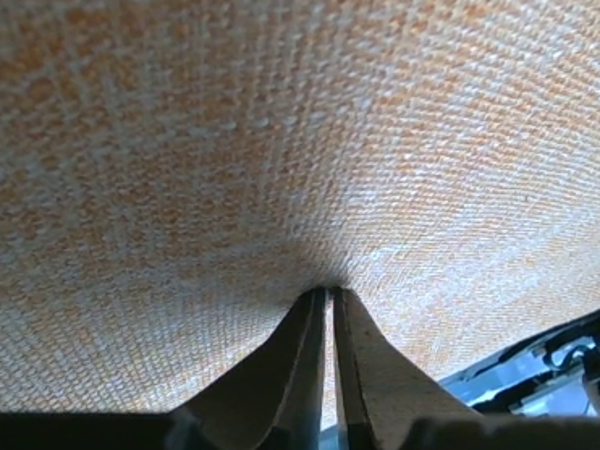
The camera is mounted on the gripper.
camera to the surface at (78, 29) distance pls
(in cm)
Along the camera's viewing axis, the surface at (78, 29) is 5.4 cm out.
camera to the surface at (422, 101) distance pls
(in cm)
Along the camera's viewing axis, the surface at (422, 101) is 8.5 cm out.
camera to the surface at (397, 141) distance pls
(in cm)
Along the camera's viewing axis, the surface at (397, 141) is 9.2 cm out.
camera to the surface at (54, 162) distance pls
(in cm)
Along the camera's viewing axis, the surface at (54, 162) is 6.7 cm out.
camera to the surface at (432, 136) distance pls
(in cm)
Along the camera's viewing axis, the surface at (432, 136) is 9.5 cm out.
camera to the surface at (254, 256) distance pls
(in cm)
Along the camera's viewing axis, the surface at (254, 256) is 11.0 cm out.
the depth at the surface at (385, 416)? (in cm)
Looking through the camera, the surface at (385, 416) is about 7.4 cm away.
